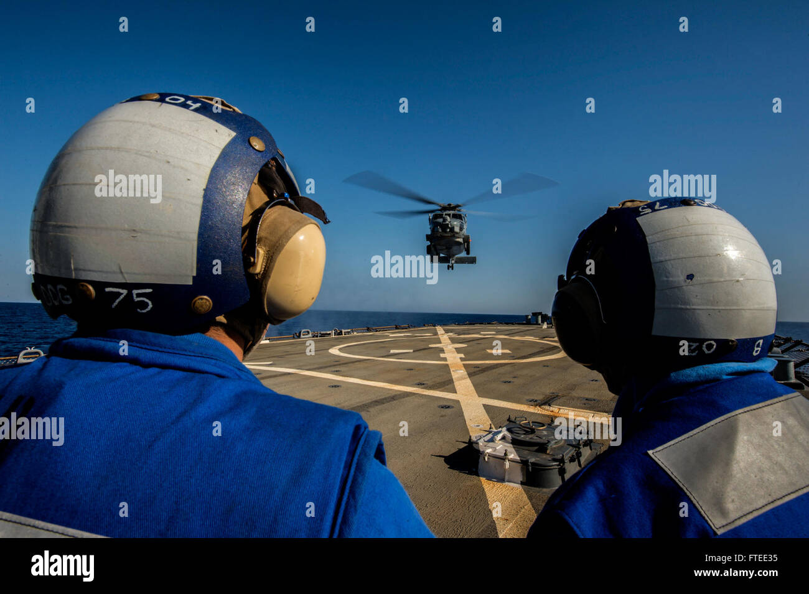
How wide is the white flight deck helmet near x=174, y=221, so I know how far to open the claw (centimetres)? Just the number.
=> 25.3
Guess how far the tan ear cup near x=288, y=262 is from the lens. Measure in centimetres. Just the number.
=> 45.9
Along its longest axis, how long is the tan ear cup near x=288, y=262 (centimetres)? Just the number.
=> 10.7
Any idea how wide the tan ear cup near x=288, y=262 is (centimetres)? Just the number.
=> 6.7
